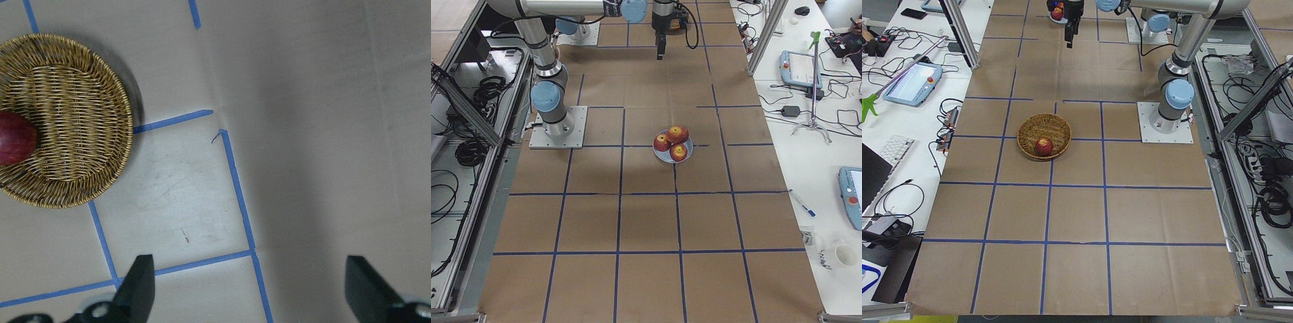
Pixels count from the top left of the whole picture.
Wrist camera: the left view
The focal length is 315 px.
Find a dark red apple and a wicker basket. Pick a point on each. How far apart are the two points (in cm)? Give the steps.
Dark red apple: at (13, 138), depth ≈ 43.1 cm
Wicker basket: at (74, 101), depth ≈ 47.5 cm
Offset across the image ≈ 8.8 cm
Depth offset = 47.5 - 43.1 = 4.4 cm
Straight-line distance = √(offset across the image² + depth offset²) = √(8.8² + 4.4²) = 9.8 cm
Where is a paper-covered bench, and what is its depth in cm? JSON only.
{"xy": [323, 101], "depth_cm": 46.5}
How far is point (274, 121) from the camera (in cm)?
47.3
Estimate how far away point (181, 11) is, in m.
0.45
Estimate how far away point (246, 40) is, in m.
0.45
